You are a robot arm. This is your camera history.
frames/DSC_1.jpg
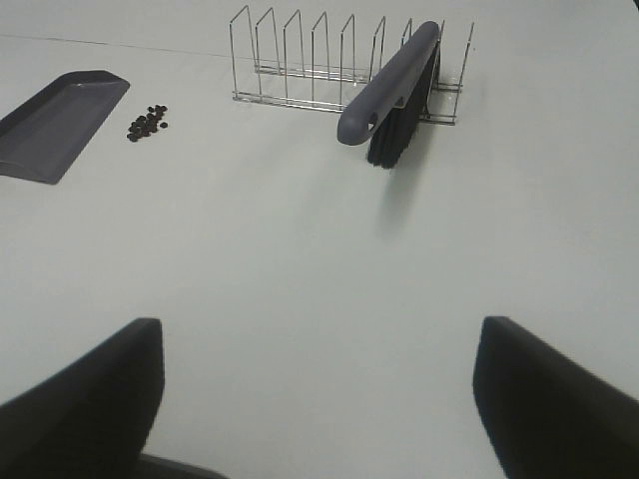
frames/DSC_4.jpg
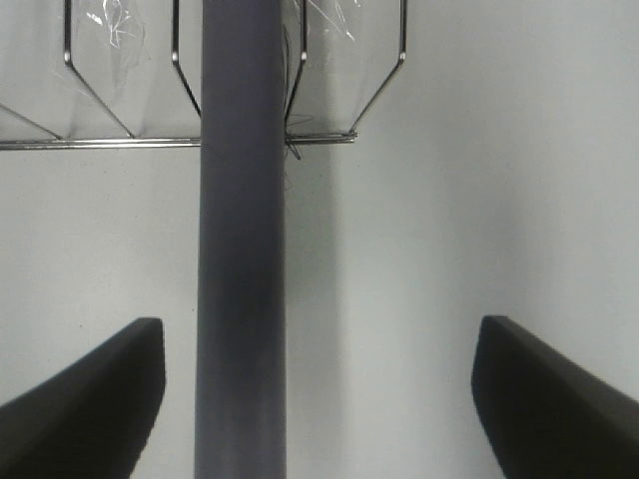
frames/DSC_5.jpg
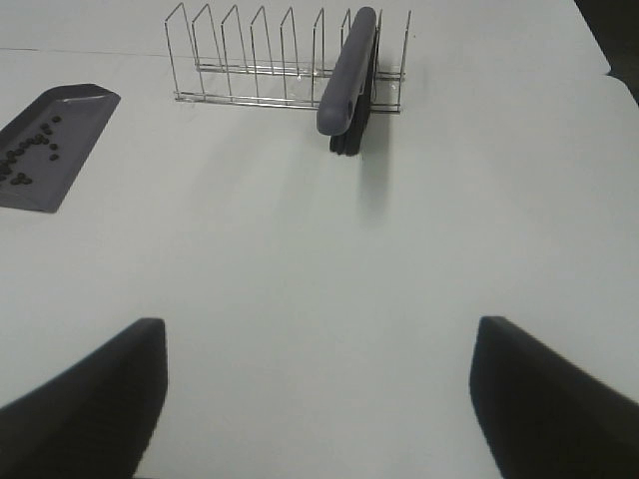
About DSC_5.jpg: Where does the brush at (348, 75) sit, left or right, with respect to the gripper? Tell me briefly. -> Right.
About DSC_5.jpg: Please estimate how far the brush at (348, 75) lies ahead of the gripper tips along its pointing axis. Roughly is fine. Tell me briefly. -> 395mm.
